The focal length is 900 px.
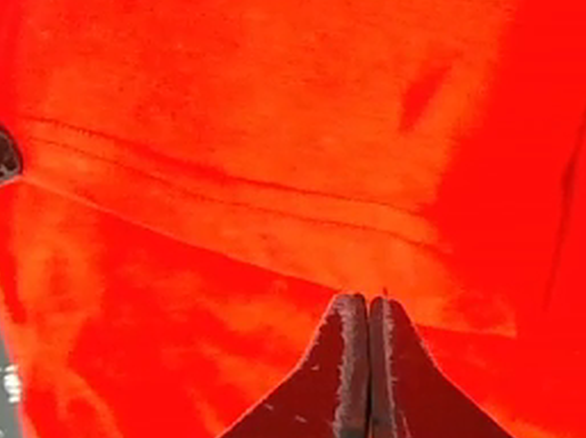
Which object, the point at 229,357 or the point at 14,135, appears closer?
the point at 229,357

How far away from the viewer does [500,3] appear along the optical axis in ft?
0.56

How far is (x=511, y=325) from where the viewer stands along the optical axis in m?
0.18

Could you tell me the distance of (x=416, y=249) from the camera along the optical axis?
0.19 metres

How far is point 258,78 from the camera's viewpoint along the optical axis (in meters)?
0.21

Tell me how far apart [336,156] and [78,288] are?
10.6 cm

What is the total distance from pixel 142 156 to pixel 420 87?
0.09 metres

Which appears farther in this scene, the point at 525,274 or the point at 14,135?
the point at 14,135

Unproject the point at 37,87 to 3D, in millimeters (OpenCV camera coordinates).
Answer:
(-71, -37, 258)

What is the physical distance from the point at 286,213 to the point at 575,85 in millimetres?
78

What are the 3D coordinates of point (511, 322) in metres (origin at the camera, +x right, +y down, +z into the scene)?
(0.045, 0.021, 0.180)

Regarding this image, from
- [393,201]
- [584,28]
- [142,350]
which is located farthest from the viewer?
[142,350]

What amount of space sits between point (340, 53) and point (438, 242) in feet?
0.15

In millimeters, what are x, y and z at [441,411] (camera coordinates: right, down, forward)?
(16, 21, 97)

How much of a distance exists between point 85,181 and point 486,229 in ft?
0.38

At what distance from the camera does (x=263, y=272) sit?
226 millimetres

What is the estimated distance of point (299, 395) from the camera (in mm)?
104

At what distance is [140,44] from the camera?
235 millimetres

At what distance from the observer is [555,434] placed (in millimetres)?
180

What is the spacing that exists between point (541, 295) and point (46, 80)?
5.99 inches

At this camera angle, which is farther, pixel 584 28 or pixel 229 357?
pixel 229 357

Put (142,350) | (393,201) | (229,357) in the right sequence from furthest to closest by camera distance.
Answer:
1. (142,350)
2. (229,357)
3. (393,201)

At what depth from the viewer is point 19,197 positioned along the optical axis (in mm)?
283
